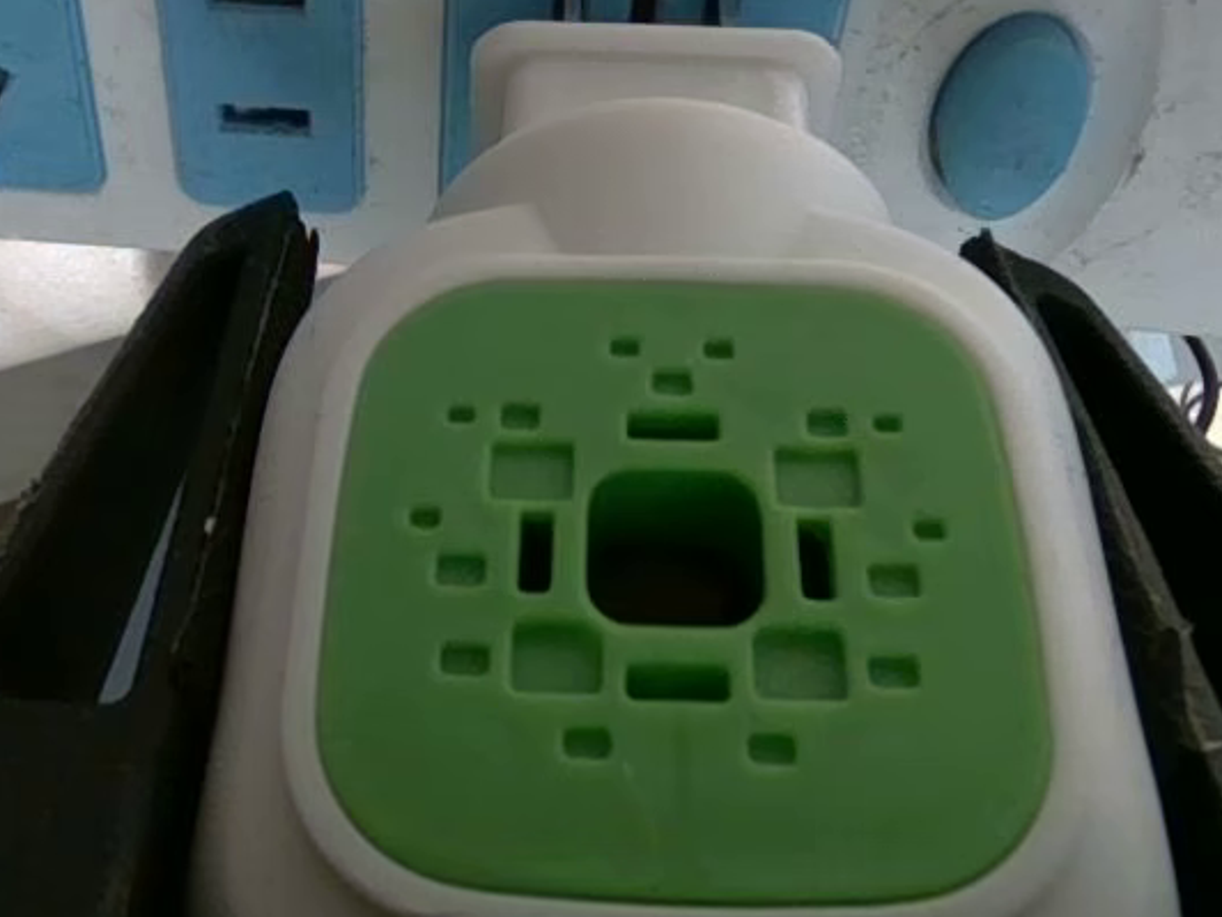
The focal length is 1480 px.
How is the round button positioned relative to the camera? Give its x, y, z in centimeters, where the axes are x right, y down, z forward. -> (4.9, -2.0, 14.4)
